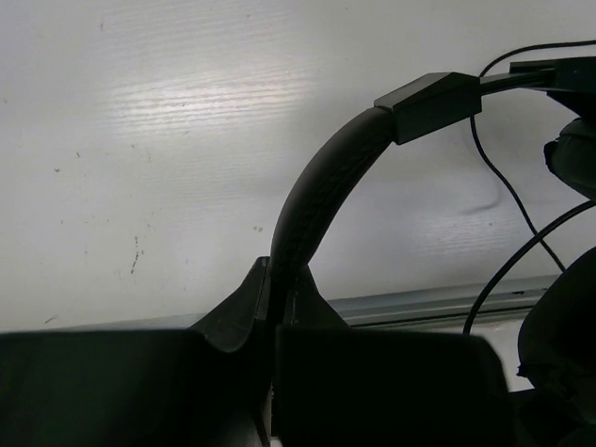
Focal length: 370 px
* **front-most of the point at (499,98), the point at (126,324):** The point at (499,98).
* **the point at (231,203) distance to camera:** 342 mm.
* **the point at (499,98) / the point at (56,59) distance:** 373 mm.
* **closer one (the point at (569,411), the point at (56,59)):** The point at (569,411).
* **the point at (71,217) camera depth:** 347 mm.
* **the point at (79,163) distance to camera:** 331 mm.
